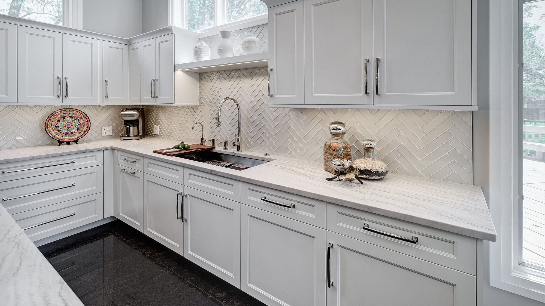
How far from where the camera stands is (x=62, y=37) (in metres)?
2.91

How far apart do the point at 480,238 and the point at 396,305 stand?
500mm

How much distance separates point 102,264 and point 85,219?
801mm

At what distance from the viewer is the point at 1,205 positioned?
1095 millimetres

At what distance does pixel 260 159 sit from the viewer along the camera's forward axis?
2.52 meters

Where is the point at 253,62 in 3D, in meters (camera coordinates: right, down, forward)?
(-0.16, -0.75, 2.30)

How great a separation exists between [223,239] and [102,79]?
8.31 feet

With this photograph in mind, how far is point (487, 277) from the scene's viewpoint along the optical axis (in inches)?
63.7

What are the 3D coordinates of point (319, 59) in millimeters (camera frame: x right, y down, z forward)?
(310, -615, 1835)

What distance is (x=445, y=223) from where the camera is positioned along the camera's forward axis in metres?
1.14

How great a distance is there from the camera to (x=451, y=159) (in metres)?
1.70

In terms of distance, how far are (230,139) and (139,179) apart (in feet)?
3.22

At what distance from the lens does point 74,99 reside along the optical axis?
3.06 metres

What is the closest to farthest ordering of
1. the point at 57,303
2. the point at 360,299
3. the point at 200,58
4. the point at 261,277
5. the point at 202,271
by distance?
the point at 57,303 < the point at 360,299 < the point at 261,277 < the point at 202,271 < the point at 200,58

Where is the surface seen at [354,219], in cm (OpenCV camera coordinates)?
(41, 33, 139)

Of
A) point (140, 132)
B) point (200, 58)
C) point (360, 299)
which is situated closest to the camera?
point (360, 299)

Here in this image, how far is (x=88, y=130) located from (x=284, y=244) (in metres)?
2.94

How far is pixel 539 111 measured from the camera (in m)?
1.47

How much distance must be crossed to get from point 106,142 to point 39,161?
30.1 inches

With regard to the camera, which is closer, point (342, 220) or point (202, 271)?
point (342, 220)

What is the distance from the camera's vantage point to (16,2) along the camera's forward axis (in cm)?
293

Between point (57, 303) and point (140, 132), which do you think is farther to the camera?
point (140, 132)

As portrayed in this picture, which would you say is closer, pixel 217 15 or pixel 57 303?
pixel 57 303
